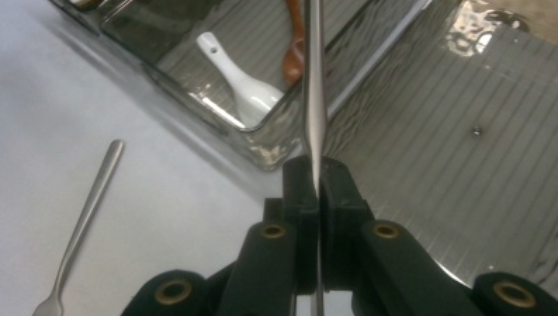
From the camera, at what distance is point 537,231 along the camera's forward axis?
206 mm

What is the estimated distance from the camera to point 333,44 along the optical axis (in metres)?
0.192

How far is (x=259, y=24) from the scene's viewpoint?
0.996ft

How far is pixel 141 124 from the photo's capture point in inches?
10.99

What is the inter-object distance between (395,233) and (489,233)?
0.189 metres

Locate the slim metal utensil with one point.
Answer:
[314,97]

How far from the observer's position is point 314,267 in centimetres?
7.7

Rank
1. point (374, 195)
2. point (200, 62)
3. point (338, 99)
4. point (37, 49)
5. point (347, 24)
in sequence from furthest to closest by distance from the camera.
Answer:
point (37, 49)
point (200, 62)
point (338, 99)
point (374, 195)
point (347, 24)

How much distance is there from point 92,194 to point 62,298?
0.262 ft

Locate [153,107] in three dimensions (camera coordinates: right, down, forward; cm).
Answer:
(-11.5, -4.7, 28.4)

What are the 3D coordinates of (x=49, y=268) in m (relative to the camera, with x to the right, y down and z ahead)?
(-0.179, 0.087, 0.239)

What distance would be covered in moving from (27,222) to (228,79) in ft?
0.679

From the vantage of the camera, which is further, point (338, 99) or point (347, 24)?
point (338, 99)

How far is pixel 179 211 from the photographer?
0.800 ft

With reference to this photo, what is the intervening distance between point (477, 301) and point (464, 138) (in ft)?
0.712

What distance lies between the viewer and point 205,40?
0.291 m

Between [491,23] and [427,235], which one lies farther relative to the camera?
[491,23]

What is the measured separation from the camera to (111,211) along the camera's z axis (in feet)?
0.823
